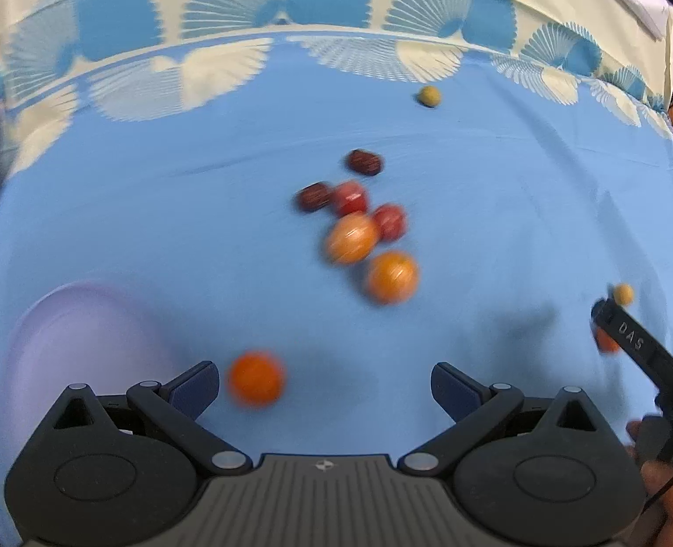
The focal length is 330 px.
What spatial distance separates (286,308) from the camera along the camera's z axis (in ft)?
0.778

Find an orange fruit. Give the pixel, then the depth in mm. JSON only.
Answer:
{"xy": [256, 378], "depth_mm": 193}

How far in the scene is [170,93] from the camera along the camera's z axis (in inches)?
13.00

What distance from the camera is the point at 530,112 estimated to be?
1.237 ft

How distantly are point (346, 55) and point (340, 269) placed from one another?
32.5cm

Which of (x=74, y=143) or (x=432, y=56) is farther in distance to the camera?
(x=432, y=56)

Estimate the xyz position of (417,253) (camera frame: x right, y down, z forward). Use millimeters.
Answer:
(67, -17, 265)

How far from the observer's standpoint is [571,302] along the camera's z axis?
25.8cm

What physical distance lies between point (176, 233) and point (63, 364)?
152mm

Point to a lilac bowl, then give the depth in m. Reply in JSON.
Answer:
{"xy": [73, 338], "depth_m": 0.198}

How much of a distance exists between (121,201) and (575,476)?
0.359 m

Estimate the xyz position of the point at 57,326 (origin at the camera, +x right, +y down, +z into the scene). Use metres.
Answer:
(-0.233, 0.041, 0.197)

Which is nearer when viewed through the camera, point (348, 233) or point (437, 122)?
point (348, 233)

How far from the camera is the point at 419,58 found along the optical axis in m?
0.399

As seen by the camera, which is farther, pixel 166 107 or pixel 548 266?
pixel 166 107

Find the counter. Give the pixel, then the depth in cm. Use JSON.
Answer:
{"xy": [490, 202], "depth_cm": 29.5}

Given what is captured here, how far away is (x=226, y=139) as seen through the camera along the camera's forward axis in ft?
0.994

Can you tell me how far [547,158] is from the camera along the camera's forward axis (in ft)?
1.109

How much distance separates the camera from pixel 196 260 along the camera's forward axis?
0.247 metres

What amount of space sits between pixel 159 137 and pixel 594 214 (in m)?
0.521
